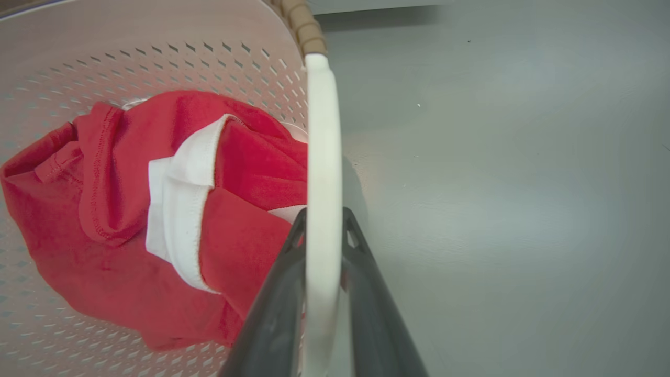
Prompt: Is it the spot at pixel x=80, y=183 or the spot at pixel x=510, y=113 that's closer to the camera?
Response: the spot at pixel x=80, y=183

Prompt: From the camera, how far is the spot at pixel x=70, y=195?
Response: around 191 millimetres

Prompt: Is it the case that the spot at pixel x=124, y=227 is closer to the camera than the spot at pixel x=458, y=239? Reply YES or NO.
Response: YES

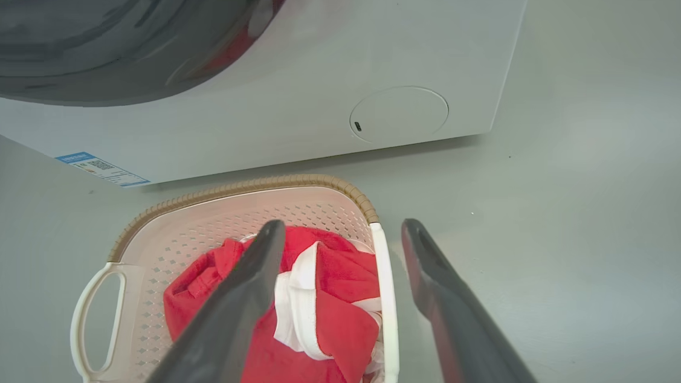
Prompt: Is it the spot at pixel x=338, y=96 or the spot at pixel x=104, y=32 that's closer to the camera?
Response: the spot at pixel x=104, y=32

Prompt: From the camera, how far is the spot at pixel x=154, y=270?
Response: around 349 millimetres

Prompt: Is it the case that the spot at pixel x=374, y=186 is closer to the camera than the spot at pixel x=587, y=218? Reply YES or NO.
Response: NO

